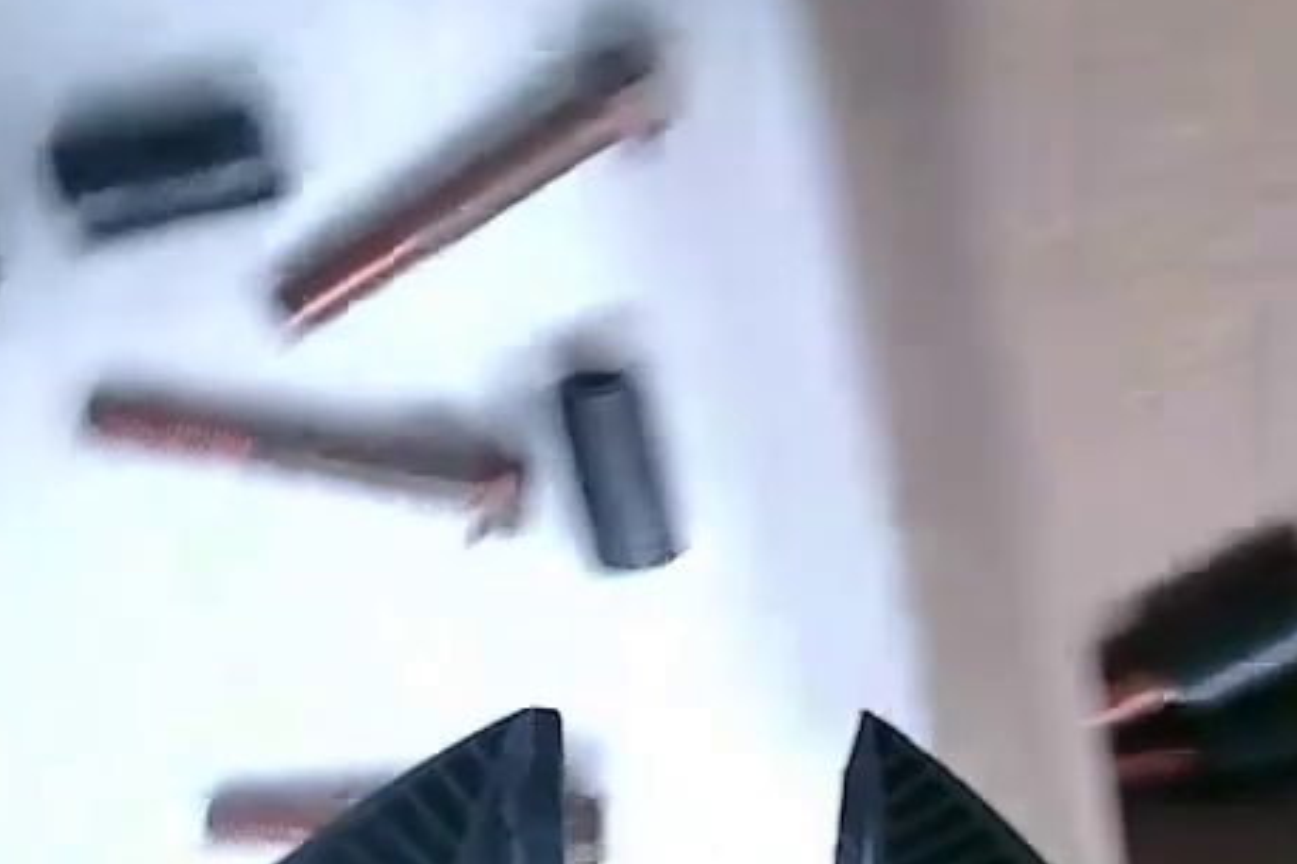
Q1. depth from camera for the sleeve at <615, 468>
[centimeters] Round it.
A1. 22 centimeters.

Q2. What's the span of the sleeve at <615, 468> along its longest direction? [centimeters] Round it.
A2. 4 centimeters.

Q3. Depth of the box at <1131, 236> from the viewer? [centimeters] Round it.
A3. 23 centimeters.

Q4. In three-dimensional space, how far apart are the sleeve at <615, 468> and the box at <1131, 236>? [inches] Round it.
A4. 4 inches.

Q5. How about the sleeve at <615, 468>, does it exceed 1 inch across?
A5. No.

